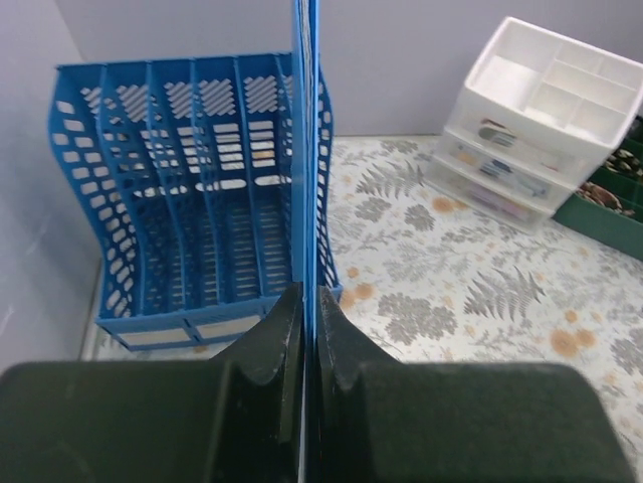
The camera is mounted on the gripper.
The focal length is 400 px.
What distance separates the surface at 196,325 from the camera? The surface at 196,325 appears at a camera distance of 0.533 metres.
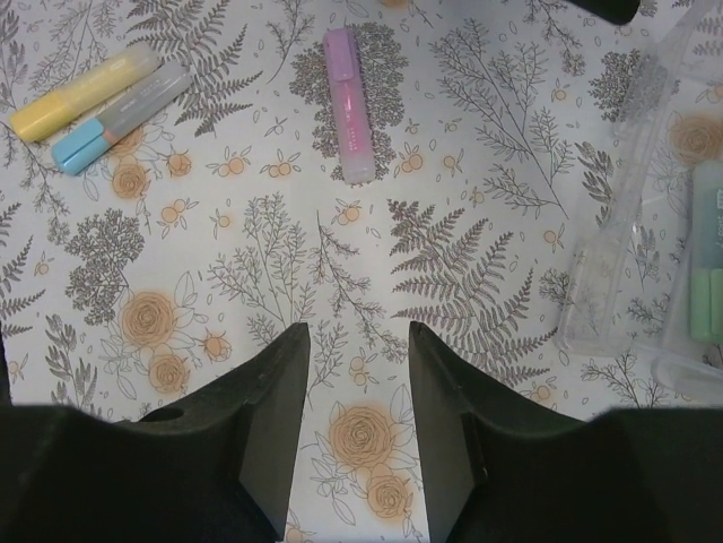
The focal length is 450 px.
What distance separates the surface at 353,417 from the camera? The surface at 353,417 appears at a camera distance of 0.298 metres.
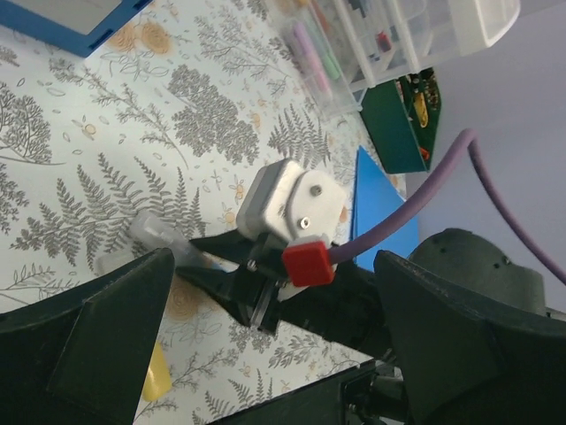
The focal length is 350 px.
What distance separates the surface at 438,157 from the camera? The surface at 438,157 appears at a camera distance of 0.866 metres.
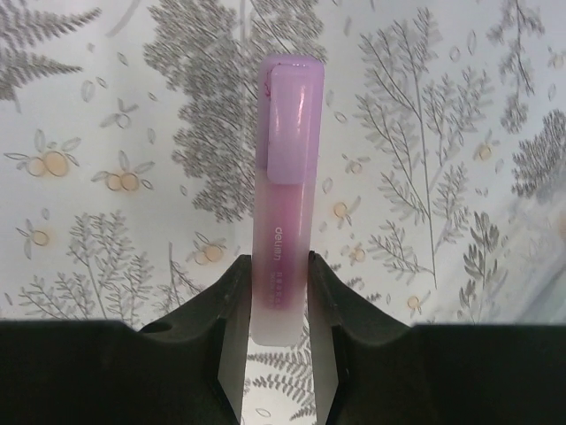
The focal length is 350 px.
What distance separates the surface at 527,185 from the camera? The surface at 527,185 appears at a camera distance of 0.224 metres.
